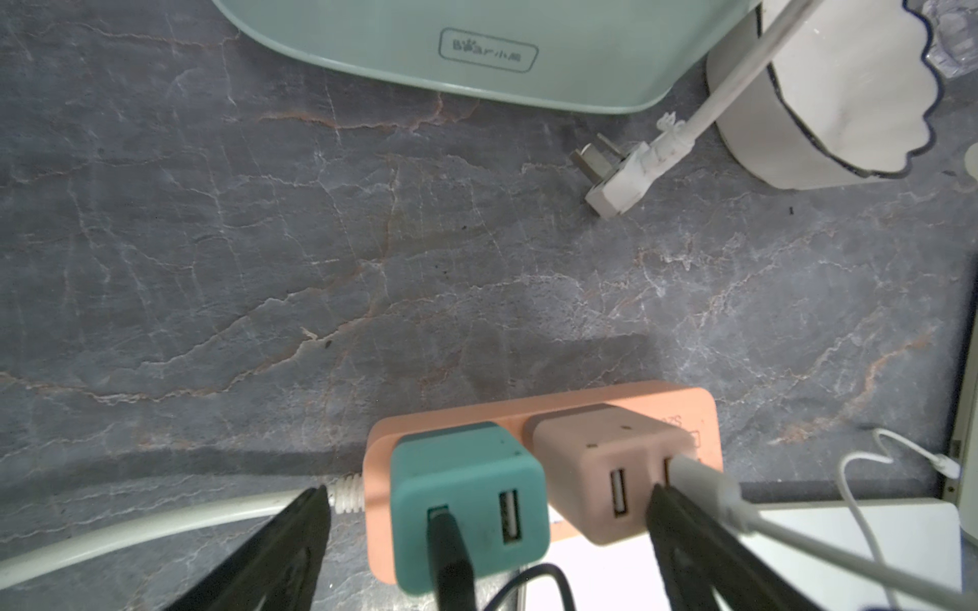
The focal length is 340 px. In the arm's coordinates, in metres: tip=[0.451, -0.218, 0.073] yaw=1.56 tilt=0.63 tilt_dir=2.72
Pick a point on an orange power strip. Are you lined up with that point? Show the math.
Orange power strip: pixel (528, 413)
Spot straight below the gripper: (485, 503)
Gap right in the picture ≈ 0.028 m
Gap up in the picture ≈ 0.015 m
Picture right, in the arm's axes = (cos(yaw), sin(yaw)) = (cos(1.56), sin(1.56)) = (0.011, 1.000)
Picture up, in the arm's axes = (-sin(yaw), cos(yaw)) = (-1.000, 0.011)
Move = gap right × picture right + gap up × picture up = 0.028 × (0.011, 1.000) + 0.015 × (-1.000, 0.011) = (-0.015, 0.028) m
Target = tip + move = (0.451, -0.218) + (-0.015, 0.028) = (0.436, -0.190) m
Length of the move = √((-0.015)² + 0.028²) = 0.032 m
Lined up (within 0.02 m)? 0.032 ≥ 0.02, so no
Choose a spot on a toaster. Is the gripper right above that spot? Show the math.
Toaster: pixel (477, 52)
Spot straight below the gripper: (485, 503)
Gap right in the picture ≈ 0.004 m
Gap up in the picture ≈ 0.149 m
Picture right, in the arm's axes = (cos(yaw), sin(yaw)) = (cos(1.56), sin(1.56)) = (0.011, 1.000)
Picture up, in the arm's axes = (-sin(yaw), cos(yaw)) = (-1.000, 0.011)
Move = gap right × picture right + gap up × picture up = 0.004 × (0.011, 1.000) + 0.149 × (-1.000, 0.011) = (-0.149, 0.006) m
Target = tip + move = (0.451, -0.218) + (-0.149, 0.006) = (0.302, -0.212) m
Length of the move = √((-0.149)² + 0.006²) = 0.149 m
Lined up (within 0.02 m)? 0.149 ≥ 0.02, so no
